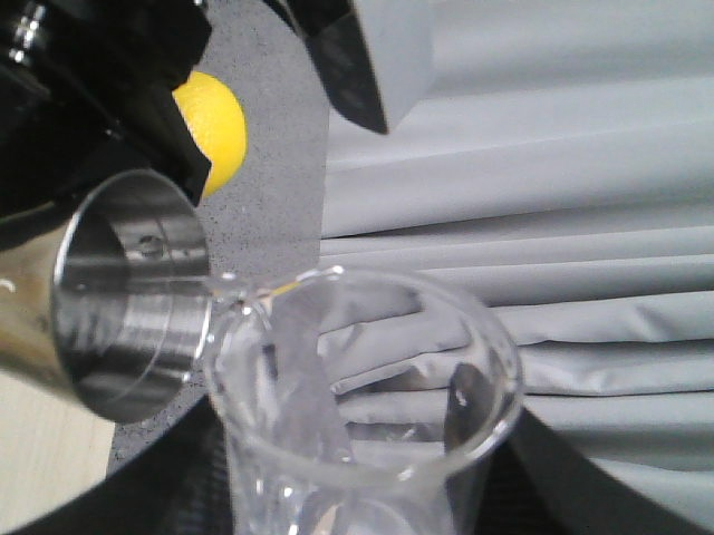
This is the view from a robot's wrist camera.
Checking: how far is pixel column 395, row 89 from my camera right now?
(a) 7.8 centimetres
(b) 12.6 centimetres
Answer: b
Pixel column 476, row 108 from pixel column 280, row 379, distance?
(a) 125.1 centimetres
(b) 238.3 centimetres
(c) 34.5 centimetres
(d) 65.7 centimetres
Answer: d
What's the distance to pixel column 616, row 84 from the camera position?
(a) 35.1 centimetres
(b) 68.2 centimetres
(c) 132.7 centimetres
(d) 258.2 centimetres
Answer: b
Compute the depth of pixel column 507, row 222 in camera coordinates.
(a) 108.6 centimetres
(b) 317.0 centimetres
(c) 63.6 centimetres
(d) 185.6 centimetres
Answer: c
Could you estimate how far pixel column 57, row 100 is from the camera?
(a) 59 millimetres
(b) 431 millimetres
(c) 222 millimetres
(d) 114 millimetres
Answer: d
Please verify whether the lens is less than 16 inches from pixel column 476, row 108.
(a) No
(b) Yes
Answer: a
